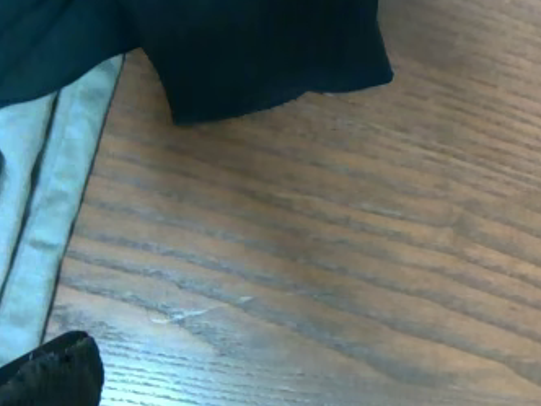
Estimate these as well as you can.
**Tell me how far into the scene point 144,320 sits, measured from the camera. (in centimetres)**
I'd estimate 22.3cm.

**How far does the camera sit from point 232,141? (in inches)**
Its depth is about 8.9in.

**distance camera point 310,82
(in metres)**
Looks like 0.210m.

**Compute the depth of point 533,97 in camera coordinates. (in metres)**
Point 533,97 sits about 0.237m away.

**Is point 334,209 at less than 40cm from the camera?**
yes

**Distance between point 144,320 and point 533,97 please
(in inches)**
The distance is about 7.9in.

